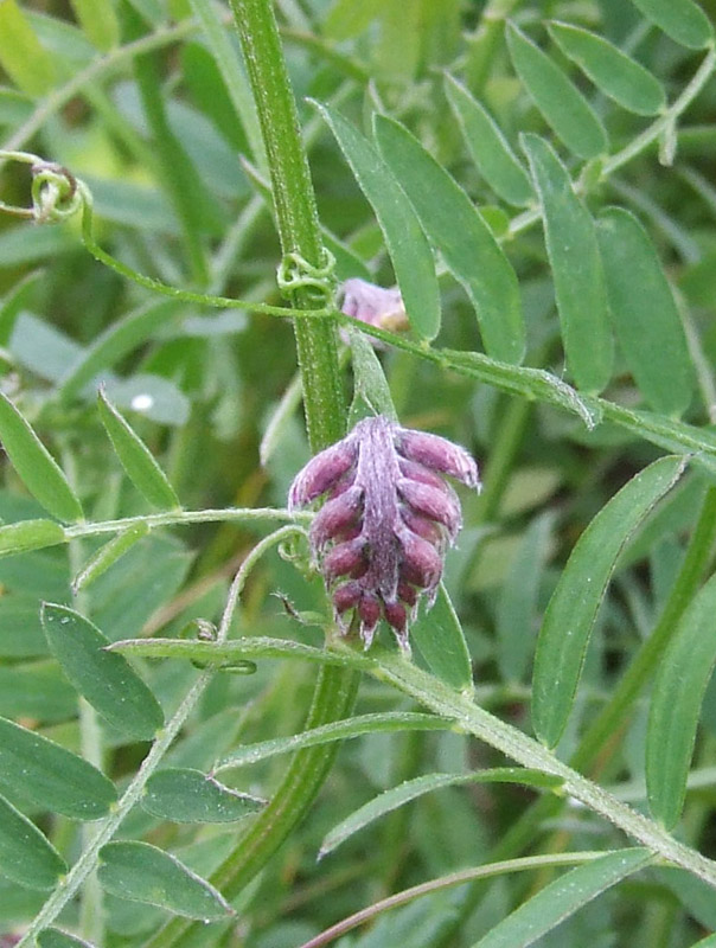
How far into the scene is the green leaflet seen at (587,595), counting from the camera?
About 144 mm.

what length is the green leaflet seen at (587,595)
About 22 mm.

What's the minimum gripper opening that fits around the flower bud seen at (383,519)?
About 12 mm.

